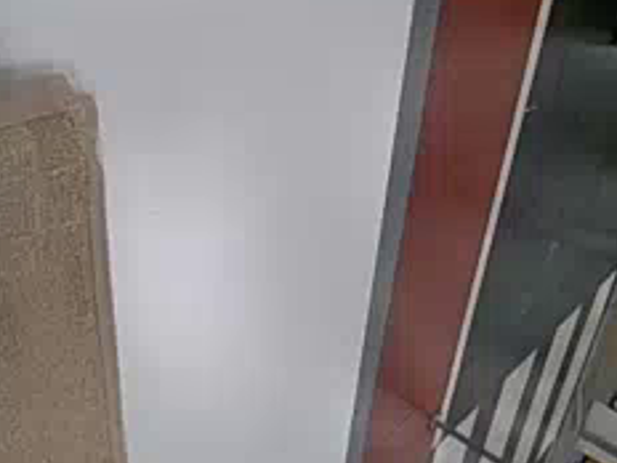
[request] Please compute the straight-line distance between pixel (264, 288) and pixel (115, 368). Measure in cm. Digits only.
[reply] 13.0
[request] Where along the depth axis is pixel (83, 65), counting from the camera (cm)? Digits only.
[reply] 24.0
[request] Given pixel (150, 270) and pixel (17, 320), return the one farther from the camera.
[reply] pixel (150, 270)
[request] Please report the distance between the lens and pixel (264, 288). Measure in cm. Digits only.
[reply] 39.7
